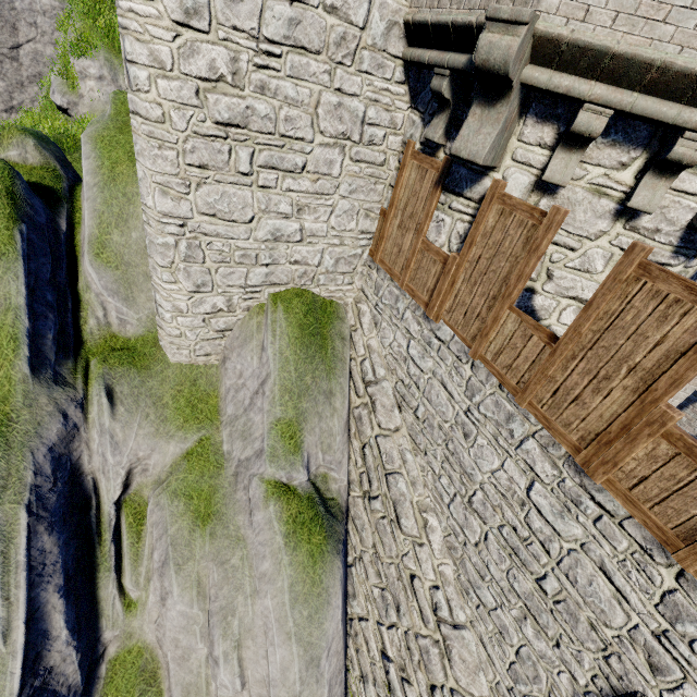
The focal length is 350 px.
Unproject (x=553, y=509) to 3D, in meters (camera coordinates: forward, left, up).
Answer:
(4.35, -2.56, -2.00)

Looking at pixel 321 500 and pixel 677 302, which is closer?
pixel 677 302

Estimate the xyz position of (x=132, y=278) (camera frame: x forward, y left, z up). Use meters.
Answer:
(7.16, 4.44, 1.44)

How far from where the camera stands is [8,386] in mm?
5465

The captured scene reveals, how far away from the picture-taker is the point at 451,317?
18.0 ft

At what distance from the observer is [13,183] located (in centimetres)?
637

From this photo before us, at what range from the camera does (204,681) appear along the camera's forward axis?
6691mm

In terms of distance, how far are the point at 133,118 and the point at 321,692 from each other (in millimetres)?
9866

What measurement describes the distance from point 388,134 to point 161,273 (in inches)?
179

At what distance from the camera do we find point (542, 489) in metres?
4.45

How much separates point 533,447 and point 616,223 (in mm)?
3141

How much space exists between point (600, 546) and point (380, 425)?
4.05m

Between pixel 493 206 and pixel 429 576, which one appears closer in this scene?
pixel 493 206

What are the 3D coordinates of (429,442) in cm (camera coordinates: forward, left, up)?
(632, -147, -171)

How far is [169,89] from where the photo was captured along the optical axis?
445cm

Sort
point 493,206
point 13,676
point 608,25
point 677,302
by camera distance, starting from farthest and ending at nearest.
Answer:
point 13,676, point 493,206, point 608,25, point 677,302

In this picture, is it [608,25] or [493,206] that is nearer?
[608,25]

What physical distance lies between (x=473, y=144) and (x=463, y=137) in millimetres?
172

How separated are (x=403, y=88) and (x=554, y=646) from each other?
27.3ft

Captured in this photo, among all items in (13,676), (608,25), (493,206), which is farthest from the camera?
(13,676)

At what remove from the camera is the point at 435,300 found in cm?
568

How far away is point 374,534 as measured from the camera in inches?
297

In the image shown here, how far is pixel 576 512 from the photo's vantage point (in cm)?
410
